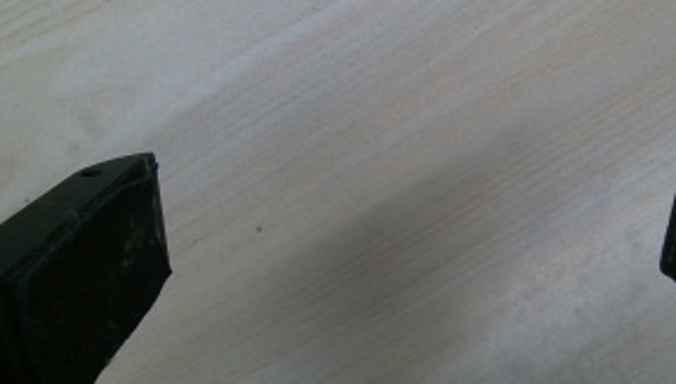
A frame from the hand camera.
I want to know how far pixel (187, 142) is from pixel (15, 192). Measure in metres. approximately 0.051 metres
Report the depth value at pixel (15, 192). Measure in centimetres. approximately 15.1 centimetres
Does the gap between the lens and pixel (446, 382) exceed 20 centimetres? nope
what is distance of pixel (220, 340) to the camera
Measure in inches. approximately 5.7 inches
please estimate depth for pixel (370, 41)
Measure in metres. approximately 0.144 metres
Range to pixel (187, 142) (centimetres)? approximately 14.7 centimetres
